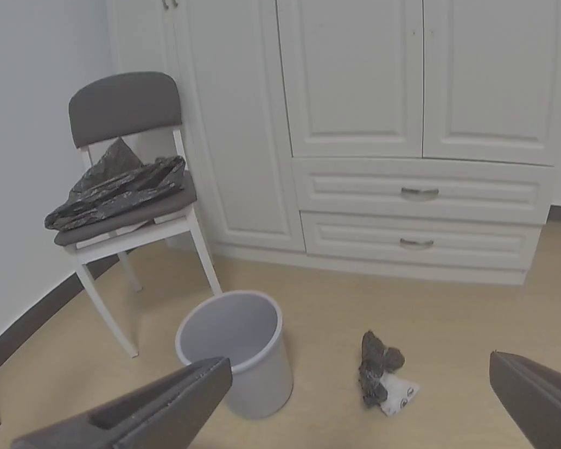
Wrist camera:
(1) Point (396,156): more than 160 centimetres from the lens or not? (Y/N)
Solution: N
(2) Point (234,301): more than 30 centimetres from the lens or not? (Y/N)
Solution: Y
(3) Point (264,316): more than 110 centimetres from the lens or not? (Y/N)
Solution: N
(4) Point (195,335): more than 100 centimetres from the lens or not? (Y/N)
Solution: N
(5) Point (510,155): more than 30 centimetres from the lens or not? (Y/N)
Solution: Y
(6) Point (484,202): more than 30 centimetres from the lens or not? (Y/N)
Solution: Y
